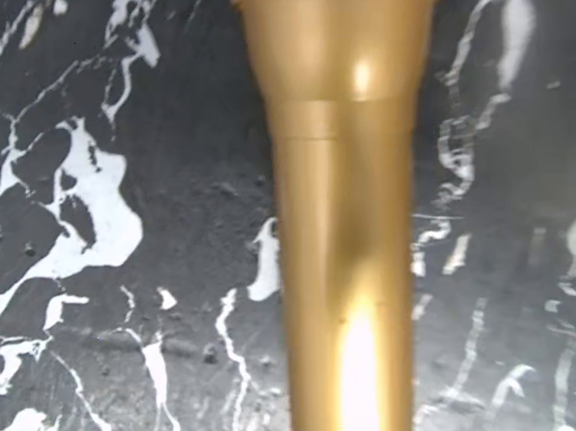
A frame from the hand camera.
The point at (194, 385) from the point at (478, 328), distance? In cm, please. Format: JSON
Answer: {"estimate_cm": 8.6}
From where this photo was taken, how far away is the point at (541, 280)? In cm, please. Format: JSON
Answer: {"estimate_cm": 16.8}
I need the actual distance from the point at (541, 280) to the point at (511, 141), not the on-screen one. In cm, please. Format: JSON
Answer: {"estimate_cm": 4.2}
Camera distance of the point at (511, 141)? In cm, please. Format: JSON
Answer: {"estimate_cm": 16.0}
Estimate the camera's range to the point at (194, 385). In cm, please. Format: JSON
Answer: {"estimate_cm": 17.6}
